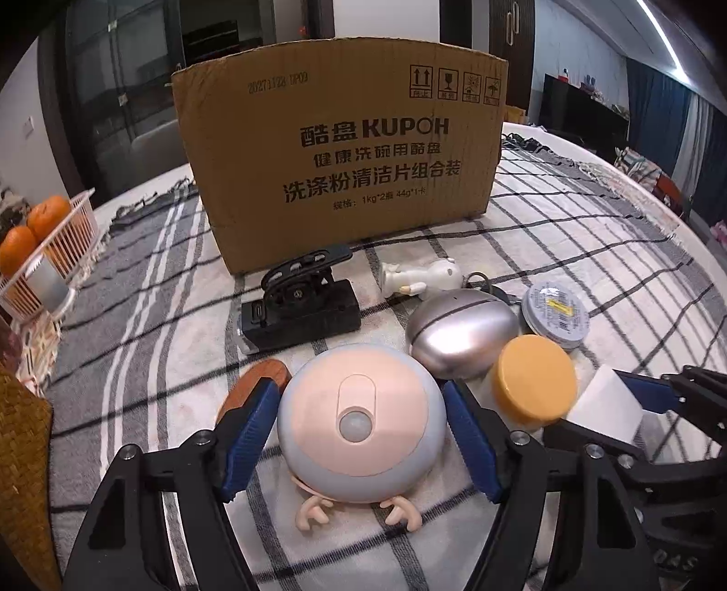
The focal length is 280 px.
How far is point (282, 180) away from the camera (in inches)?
6.07

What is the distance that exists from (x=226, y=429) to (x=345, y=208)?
152 millimetres

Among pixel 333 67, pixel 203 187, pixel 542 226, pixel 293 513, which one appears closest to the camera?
pixel 293 513

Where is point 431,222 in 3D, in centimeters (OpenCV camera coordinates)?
(5.6, -6.0, 22.3)

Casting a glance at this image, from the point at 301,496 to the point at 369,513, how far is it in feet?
0.100

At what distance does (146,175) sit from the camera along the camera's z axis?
454 mm

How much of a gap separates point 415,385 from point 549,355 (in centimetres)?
6.0

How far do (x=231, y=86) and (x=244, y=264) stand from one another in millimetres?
119

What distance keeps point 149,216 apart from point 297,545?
417 mm

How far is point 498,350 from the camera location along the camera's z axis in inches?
4.79

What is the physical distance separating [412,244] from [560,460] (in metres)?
0.180

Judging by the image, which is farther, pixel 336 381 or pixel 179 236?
pixel 179 236

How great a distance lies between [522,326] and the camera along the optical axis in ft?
0.509

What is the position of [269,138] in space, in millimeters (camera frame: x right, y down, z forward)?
(-52, -88, 133)

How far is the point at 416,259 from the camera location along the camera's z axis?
20.3 cm

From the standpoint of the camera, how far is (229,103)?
110 mm

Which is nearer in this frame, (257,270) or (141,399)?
(141,399)

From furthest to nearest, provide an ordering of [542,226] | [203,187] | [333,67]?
[542,226] > [203,187] > [333,67]

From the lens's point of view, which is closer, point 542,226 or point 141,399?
point 141,399

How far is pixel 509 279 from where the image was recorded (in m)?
0.186

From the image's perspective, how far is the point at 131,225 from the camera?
0.295 m

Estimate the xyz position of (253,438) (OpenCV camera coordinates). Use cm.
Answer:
(-3.8, 4.8, 8.2)

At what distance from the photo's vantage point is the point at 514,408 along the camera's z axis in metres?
0.087
